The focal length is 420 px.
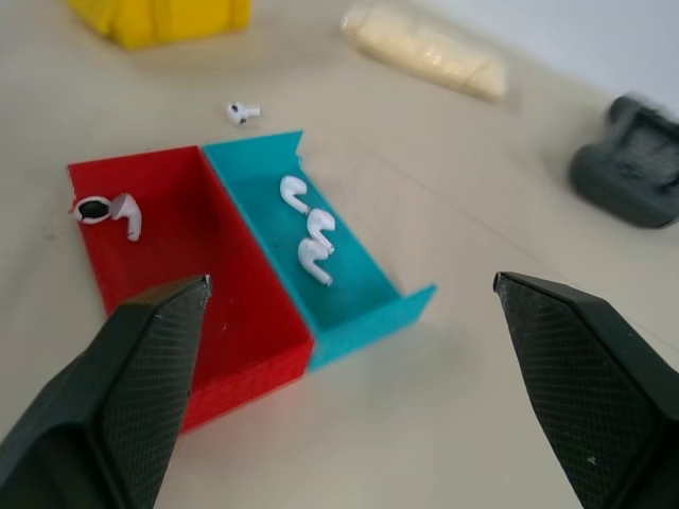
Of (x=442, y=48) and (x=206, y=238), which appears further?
(x=442, y=48)

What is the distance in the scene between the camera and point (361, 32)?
0.486m

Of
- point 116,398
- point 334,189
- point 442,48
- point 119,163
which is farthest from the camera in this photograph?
point 442,48

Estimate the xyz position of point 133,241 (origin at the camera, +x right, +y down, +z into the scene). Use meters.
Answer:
(-0.120, -0.008, 0.250)

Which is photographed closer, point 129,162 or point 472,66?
point 129,162

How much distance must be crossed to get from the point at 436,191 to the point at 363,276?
0.436 ft

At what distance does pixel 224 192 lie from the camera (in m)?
0.245

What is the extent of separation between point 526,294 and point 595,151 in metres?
0.390

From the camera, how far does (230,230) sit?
246 mm

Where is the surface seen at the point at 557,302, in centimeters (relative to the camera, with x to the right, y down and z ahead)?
(4.1, 0.9, 7.7)

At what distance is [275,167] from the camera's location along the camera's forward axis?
0.312 meters

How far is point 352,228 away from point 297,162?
0.067 metres

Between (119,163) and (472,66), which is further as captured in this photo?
(472,66)

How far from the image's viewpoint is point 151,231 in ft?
0.845

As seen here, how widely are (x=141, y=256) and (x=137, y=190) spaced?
1.70 inches

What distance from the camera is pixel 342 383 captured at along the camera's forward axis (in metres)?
0.225

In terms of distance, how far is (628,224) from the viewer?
0.399 meters

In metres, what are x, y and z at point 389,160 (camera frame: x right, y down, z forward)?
(0.051, -0.085, 0.379)

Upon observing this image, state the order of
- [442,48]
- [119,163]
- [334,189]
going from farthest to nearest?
1. [442,48]
2. [334,189]
3. [119,163]

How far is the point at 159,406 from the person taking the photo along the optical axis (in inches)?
2.83

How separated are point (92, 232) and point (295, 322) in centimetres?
14.1

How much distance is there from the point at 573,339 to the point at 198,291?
77 mm

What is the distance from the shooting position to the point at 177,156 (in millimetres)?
256
